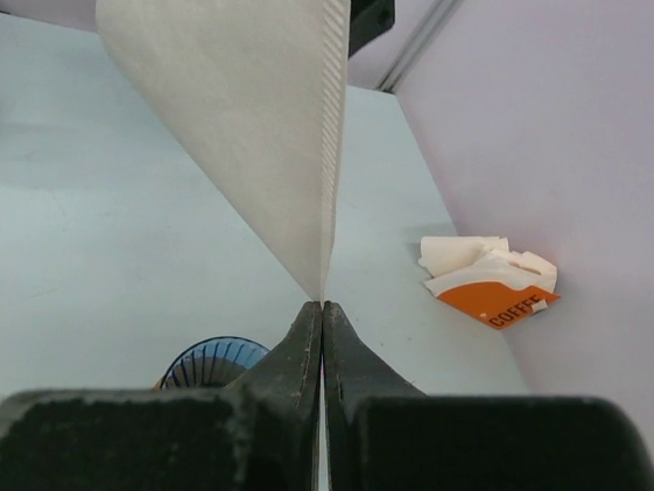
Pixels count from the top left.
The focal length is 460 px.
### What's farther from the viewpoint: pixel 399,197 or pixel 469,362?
Pixel 399,197

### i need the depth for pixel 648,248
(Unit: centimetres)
57.4 centimeters

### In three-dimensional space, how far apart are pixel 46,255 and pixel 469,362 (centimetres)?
57.3 centimeters

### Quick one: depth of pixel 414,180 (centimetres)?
85.4 centimeters

